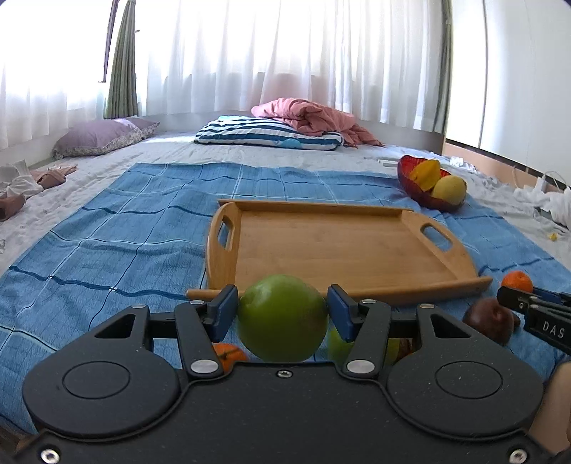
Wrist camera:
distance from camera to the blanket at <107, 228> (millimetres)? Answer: about 377 millimetres
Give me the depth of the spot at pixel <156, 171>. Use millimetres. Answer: about 644 millimetres
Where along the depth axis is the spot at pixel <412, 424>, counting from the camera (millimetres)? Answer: about 38 millimetres
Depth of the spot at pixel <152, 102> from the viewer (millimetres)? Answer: about 1520 millimetres
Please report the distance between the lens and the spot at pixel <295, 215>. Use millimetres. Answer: about 466 millimetres
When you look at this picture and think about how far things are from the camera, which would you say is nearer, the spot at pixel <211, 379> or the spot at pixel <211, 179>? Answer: the spot at pixel <211, 379>
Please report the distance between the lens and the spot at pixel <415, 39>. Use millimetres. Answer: about 1460 millimetres
